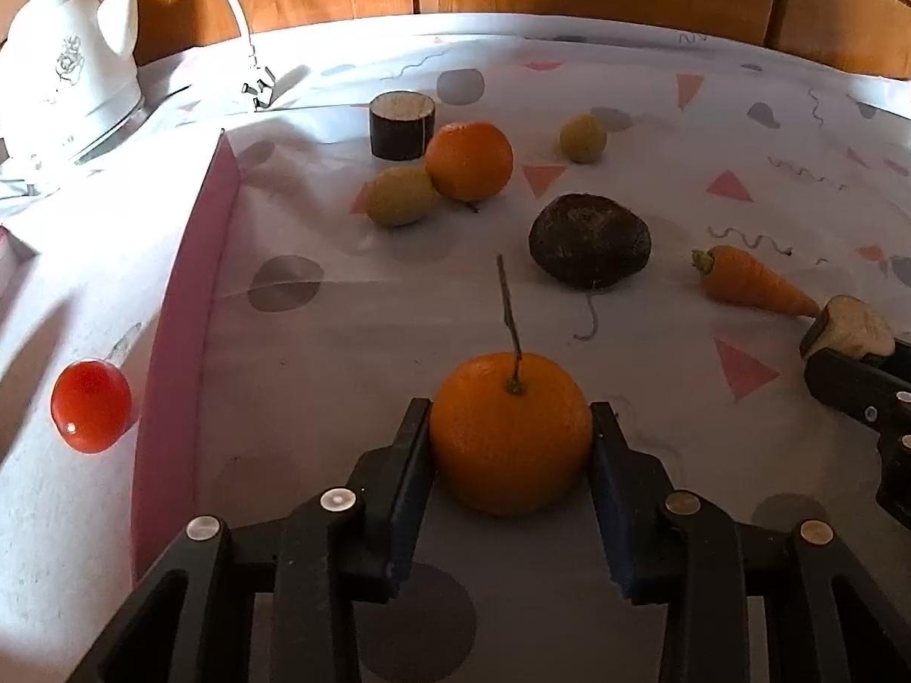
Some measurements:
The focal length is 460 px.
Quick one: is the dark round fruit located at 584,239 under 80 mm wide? yep
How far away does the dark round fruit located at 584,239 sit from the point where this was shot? 159 mm
